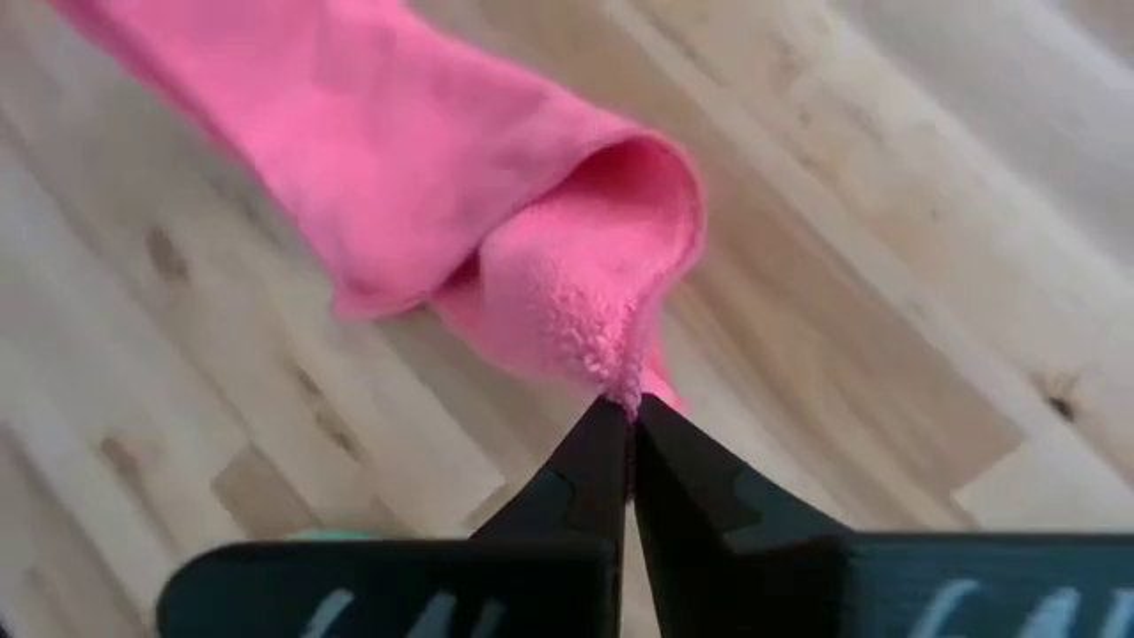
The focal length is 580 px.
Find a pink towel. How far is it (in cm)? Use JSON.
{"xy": [486, 202], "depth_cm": 21.5}
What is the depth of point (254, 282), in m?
0.282
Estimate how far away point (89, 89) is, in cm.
30.1
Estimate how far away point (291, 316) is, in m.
0.278
